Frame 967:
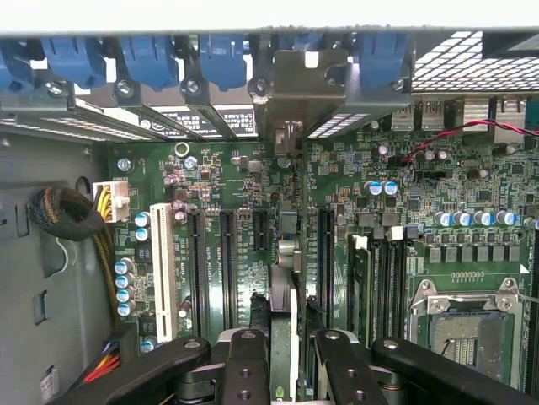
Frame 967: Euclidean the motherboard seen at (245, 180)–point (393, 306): 0.127 m.
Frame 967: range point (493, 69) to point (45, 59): 0.160 m.
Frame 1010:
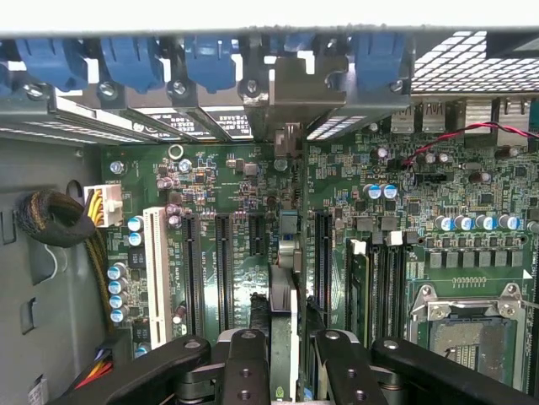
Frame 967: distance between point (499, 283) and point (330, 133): 0.156 m.
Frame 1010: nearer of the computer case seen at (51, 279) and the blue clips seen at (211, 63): The blue clips.
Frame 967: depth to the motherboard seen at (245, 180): 0.210 m.
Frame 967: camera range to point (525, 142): 0.210 m.
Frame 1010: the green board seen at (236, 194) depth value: 0.206 m.
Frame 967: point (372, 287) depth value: 0.215 m.
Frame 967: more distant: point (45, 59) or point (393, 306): Point (393, 306).
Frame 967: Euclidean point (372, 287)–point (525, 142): 0.135 m.
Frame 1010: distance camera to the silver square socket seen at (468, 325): 0.213 m.
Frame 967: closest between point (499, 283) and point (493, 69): Point (493, 69).
